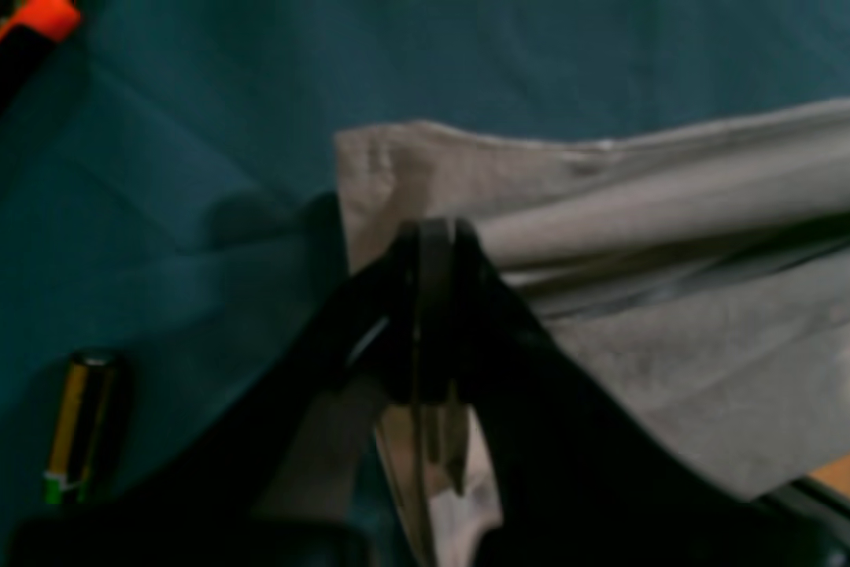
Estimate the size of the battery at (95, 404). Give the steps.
Actual size ≈ 5.3 cm
Edge pixels: (72, 503), (108, 351)
Apparent size = √((108 - 72)² + (503 - 351)²) = 156 px
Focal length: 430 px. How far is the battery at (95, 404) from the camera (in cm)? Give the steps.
Distance from the camera = focal length × actual size / apparent size = 430 × 5.3 / 156 = 14.6 cm
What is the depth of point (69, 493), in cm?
14.0
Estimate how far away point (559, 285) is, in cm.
16.6
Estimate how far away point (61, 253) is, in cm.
13.7
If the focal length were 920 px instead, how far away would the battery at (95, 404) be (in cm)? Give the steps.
Distance from the camera = focal length × actual size / apparent size = 920 × 5.3 / 156 = 31.3 cm
